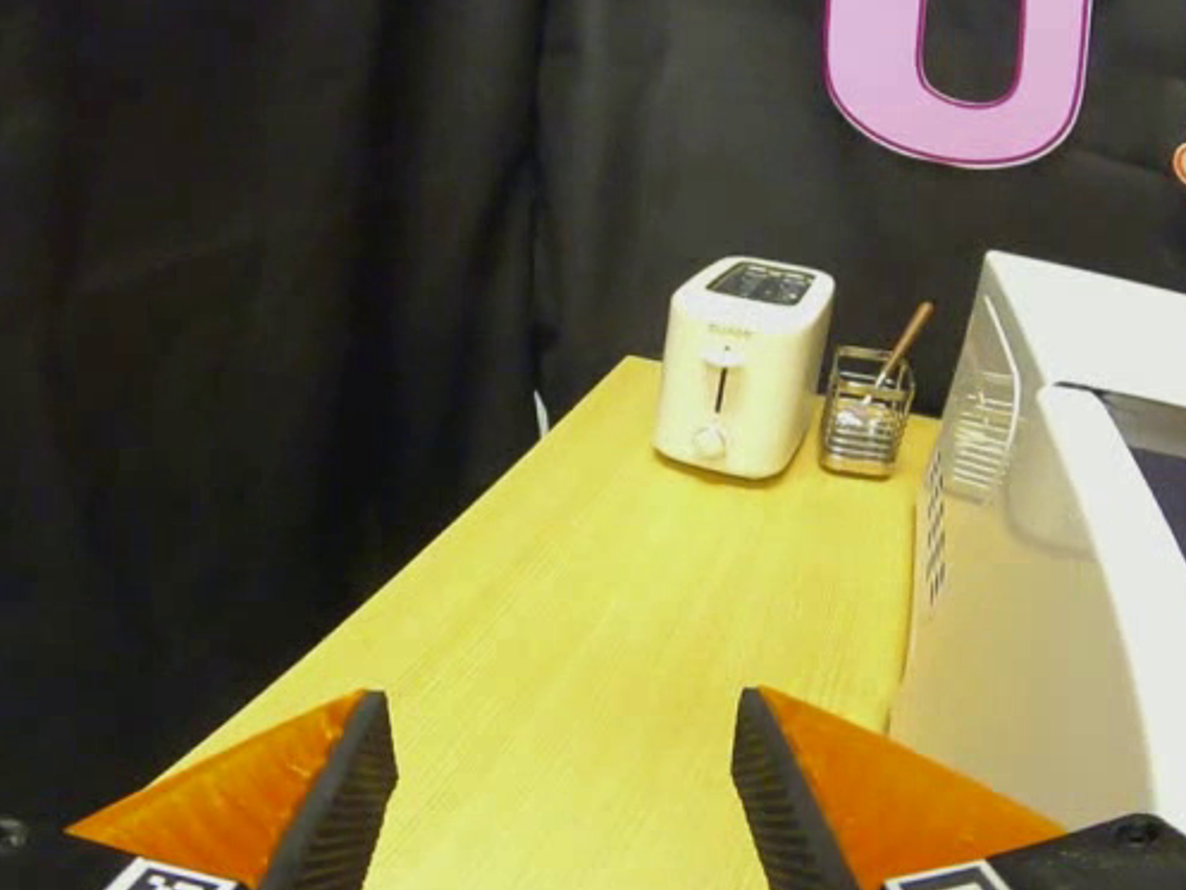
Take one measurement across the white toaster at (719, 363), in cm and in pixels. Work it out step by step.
True size ~ 12.9 cm
Edge pixels: (662, 353), (812, 381)
Size in the image = sqrt((812 - 662)**2 + (381 - 353)**2) = 153 px
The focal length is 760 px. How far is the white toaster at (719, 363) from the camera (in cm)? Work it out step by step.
Distance = focal length * true size / size in the image = 760 * 12.9 / 153 = 64.1 cm
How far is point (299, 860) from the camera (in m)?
0.08
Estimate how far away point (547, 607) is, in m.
0.47
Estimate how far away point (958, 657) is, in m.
0.29
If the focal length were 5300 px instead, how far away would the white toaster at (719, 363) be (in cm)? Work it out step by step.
Distance = focal length * true size / size in the image = 5300 * 12.9 / 153 = 446.9 cm
